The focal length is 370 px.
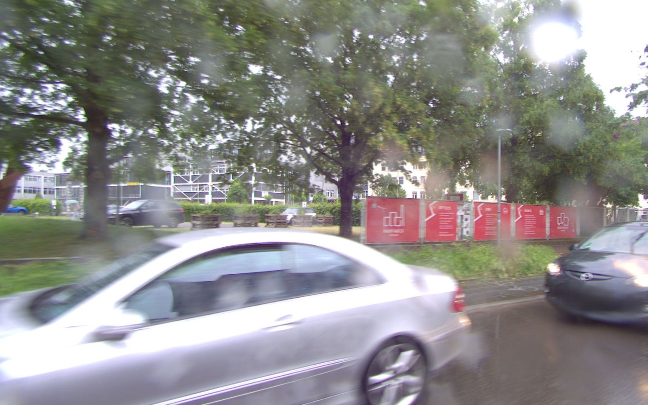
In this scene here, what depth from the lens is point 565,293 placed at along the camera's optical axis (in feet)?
17.2

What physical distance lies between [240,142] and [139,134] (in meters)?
3.74

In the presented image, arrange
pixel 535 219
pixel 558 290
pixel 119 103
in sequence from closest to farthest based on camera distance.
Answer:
pixel 558 290, pixel 119 103, pixel 535 219

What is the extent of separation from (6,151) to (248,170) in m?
8.58

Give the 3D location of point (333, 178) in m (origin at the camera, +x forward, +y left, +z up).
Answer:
(15.20, -0.38, 0.93)

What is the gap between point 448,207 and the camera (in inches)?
539

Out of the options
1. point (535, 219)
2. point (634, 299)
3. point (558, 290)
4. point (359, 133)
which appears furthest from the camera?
point (535, 219)

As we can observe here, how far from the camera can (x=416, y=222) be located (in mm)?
12969

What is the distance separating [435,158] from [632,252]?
22.2ft

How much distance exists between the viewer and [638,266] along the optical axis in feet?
15.5

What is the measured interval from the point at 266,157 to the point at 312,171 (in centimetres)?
357

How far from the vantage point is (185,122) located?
17707 mm

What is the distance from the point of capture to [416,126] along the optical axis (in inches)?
411

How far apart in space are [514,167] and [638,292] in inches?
544

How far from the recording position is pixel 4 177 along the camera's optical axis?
19.4 m

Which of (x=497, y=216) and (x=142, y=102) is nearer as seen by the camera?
(x=142, y=102)

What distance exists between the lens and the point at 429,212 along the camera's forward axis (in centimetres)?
1323

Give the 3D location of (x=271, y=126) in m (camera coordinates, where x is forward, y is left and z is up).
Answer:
(17.00, 2.40, 3.33)

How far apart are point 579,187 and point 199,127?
2314 centimetres

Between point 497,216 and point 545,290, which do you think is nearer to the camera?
point 545,290

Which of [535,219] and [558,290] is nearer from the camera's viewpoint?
[558,290]

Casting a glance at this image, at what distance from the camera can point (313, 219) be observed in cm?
2887

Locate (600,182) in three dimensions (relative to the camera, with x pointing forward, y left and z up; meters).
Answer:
(19.89, -15.23, 1.04)
